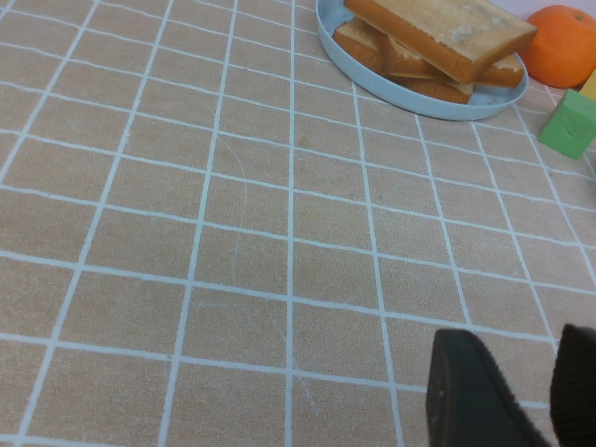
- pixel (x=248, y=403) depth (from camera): 206 mm
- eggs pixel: Not found
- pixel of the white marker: Can't see any white marker
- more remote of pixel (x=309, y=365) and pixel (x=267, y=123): Pixel (x=267, y=123)
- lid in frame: No
